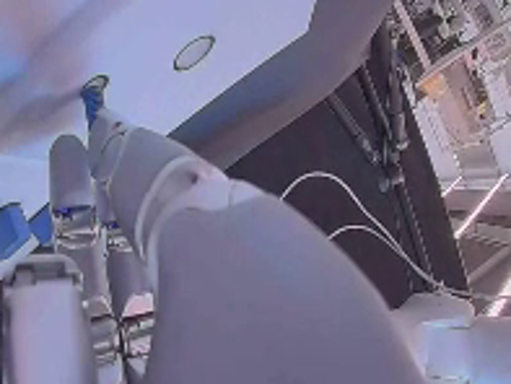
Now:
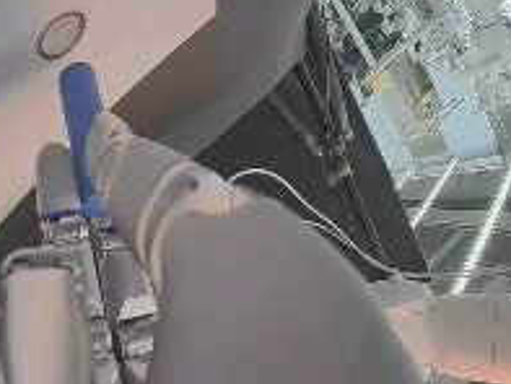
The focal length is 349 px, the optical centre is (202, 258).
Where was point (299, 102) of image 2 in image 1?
[358, 105]
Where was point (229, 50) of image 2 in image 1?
[308, 60]
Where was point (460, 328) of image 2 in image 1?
[496, 349]
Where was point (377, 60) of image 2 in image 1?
[432, 64]
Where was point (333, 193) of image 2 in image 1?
[384, 199]
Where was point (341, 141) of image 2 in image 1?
[396, 149]
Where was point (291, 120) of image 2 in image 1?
[350, 122]
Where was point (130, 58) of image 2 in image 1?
[230, 68]
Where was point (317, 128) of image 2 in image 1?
[374, 133]
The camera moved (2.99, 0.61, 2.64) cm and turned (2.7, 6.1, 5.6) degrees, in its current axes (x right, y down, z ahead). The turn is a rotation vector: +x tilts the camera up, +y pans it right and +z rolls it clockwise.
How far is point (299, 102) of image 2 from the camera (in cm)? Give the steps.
In image 1: (358, 105)
Lens distortion: too large to triangulate
Depth by eye ≈ 68.6 cm
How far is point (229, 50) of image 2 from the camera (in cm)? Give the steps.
In image 1: (308, 60)
Lens distortion: too large to triangulate
Depth by eye ≈ 30.6 cm
